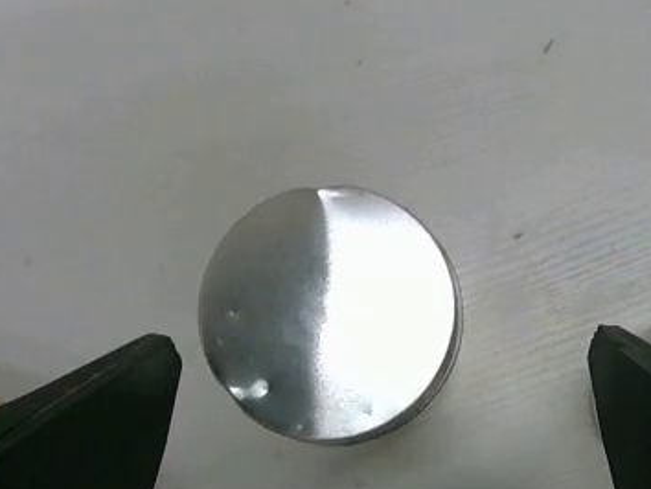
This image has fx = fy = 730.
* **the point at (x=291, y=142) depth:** 0.33 meters
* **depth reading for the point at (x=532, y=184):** 0.31 meters
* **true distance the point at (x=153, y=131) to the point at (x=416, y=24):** 0.13 meters
